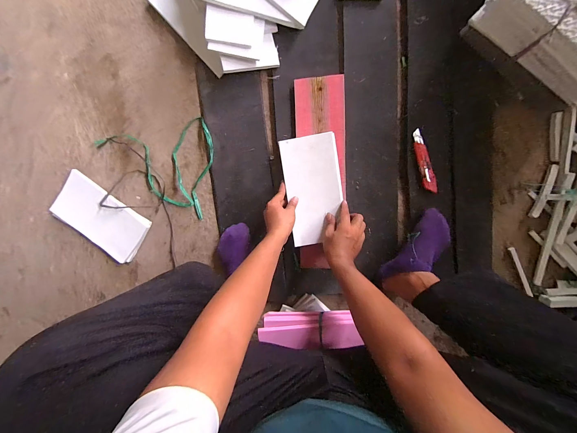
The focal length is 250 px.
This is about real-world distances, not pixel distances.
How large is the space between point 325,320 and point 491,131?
618 millimetres

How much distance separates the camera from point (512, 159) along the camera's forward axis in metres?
0.63

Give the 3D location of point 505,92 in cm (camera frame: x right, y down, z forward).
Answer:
(50.3, -28.7, 58.7)

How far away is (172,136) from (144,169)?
0.12 m

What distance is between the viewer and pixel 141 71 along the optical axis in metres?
0.66

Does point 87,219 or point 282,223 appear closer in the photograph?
point 282,223

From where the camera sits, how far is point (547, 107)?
0.57 meters

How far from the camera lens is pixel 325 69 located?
63.4cm

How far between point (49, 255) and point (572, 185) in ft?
4.59

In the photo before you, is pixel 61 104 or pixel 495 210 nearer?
pixel 495 210

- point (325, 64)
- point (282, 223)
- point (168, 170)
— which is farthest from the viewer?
point (168, 170)

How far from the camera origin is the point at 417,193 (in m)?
0.65

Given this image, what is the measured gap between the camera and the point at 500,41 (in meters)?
0.54

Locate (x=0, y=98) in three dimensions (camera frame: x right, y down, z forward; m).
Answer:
(-0.816, -0.336, 0.720)

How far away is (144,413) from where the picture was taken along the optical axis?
25.3cm

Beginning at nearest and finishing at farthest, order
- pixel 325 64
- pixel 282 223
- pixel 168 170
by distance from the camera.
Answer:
1. pixel 282 223
2. pixel 325 64
3. pixel 168 170

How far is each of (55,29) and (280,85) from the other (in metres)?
0.61

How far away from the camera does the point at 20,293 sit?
2.529 feet

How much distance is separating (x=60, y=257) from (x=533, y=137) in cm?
132.7

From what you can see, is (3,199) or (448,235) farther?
(3,199)

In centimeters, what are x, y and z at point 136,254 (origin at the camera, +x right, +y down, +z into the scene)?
(-44.4, 11.2, 74.3)

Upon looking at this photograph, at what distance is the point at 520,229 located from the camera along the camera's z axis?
644mm

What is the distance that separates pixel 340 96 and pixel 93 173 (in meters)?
0.71
